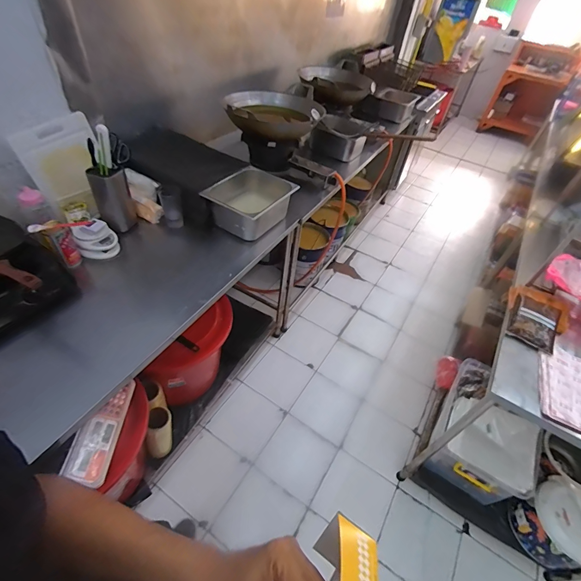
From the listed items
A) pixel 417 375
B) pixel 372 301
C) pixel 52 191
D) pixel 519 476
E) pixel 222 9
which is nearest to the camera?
pixel 52 191

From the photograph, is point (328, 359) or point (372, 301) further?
point (372, 301)

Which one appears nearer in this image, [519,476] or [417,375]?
[519,476]

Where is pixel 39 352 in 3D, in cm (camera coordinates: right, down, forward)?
(-67.0, 16.6, 87.9)

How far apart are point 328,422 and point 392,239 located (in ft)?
5.621

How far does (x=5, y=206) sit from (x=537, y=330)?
162.7cm

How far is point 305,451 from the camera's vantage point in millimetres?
1528

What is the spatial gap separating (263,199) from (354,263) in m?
1.283

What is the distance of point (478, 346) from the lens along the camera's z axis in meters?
1.666

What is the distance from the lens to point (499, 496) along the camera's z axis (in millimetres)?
1230

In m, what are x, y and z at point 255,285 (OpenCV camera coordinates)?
(-0.238, -0.036, 2.247)

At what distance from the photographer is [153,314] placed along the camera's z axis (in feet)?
3.354

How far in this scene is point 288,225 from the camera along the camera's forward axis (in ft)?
4.680

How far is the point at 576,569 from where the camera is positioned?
1120mm

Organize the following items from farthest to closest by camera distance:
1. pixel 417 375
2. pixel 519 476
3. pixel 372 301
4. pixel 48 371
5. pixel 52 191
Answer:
pixel 372 301 > pixel 417 375 > pixel 519 476 > pixel 52 191 > pixel 48 371

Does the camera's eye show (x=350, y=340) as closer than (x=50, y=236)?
No

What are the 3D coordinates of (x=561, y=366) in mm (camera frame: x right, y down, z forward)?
(825, 231, 1000)

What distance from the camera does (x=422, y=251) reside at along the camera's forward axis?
8.907ft

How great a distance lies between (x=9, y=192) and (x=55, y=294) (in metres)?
0.401

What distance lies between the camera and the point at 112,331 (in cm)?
98.4

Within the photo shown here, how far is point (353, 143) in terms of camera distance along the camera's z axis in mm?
1820

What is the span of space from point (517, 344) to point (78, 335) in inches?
52.63

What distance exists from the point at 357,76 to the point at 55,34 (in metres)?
1.492
